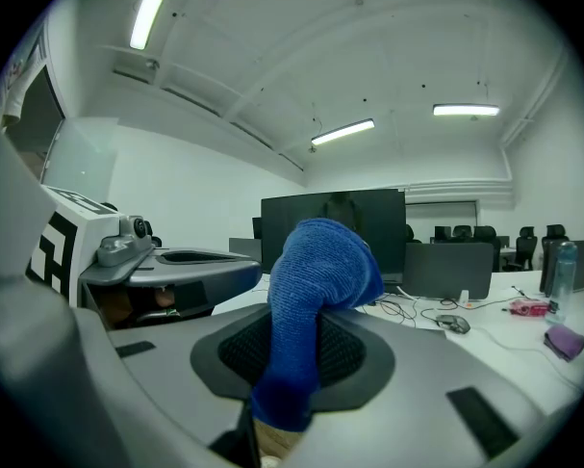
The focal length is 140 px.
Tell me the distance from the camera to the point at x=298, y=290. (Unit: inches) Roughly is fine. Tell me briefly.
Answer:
4 inches.
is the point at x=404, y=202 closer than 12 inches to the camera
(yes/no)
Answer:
no
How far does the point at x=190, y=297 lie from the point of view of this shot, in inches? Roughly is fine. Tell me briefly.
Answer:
Somewhere near 3 inches.
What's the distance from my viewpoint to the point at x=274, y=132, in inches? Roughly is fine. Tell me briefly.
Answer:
About 119 inches.
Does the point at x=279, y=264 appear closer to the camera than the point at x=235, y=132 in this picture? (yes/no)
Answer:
yes
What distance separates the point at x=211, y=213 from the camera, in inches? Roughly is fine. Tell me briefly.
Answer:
I'd say 89 inches.
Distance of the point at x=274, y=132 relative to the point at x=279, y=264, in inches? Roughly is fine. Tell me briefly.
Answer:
Approximately 151 inches.
